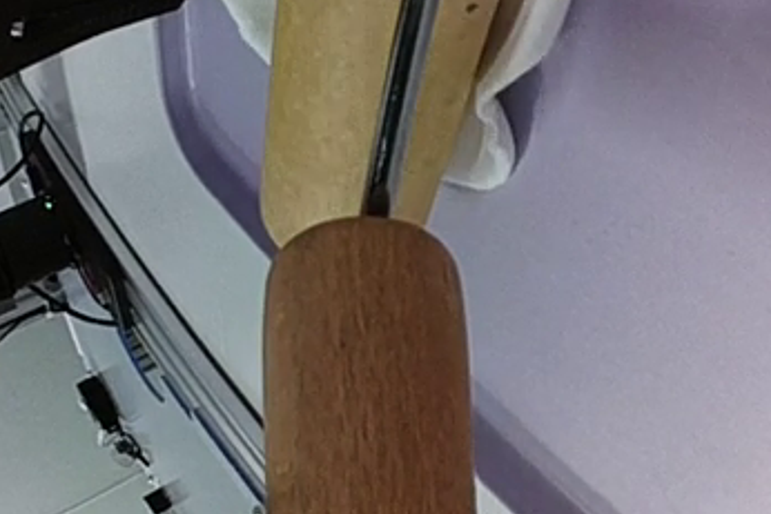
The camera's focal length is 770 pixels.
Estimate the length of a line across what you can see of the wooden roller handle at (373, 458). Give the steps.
Physical span ≈ 2.3 cm
Edges: (268, 464), (471, 454)
Span in pixels = sqrt((471 - 268)^2 + (464 - 454)^2) = 203 px
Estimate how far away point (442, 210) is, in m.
0.180
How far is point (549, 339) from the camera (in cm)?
16.7
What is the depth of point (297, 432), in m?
0.082
